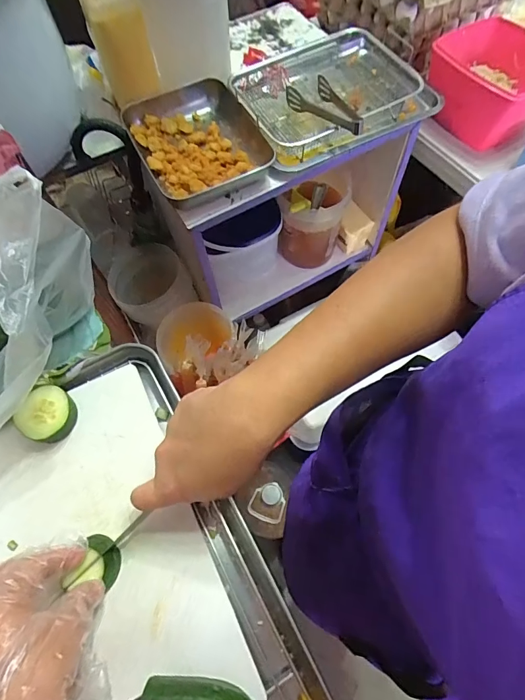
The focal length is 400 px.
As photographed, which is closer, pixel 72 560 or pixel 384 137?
pixel 72 560

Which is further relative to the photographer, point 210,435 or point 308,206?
point 308,206

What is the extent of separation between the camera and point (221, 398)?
9.86 inches

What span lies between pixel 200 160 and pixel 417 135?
0.429 meters

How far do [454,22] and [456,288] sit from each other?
89.0 centimetres

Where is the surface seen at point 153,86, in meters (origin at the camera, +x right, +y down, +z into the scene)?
(-0.194, -0.469, 0.704)

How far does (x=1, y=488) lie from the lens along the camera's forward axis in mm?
331

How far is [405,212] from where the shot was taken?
1.170m

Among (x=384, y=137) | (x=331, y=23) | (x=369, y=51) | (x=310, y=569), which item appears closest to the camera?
(x=310, y=569)

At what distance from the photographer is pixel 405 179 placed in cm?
92.8

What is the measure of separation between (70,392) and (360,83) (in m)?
0.763

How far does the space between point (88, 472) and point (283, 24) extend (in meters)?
0.990

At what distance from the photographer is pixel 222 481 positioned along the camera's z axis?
0.831 ft

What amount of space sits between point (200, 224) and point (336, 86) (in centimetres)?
40.1

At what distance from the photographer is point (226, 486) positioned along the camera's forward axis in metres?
0.257

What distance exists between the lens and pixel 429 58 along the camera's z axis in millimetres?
856

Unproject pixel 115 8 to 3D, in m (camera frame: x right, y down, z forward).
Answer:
(-0.207, -0.483, 0.561)

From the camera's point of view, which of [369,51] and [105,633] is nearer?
[105,633]

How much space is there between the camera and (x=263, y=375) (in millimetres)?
254

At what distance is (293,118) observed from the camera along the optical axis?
2.342ft

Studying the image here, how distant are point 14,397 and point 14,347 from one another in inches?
1.81

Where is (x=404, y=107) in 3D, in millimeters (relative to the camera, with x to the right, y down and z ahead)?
(257, -438, 716)

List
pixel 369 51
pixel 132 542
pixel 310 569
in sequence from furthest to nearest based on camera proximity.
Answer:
pixel 369 51 > pixel 310 569 > pixel 132 542
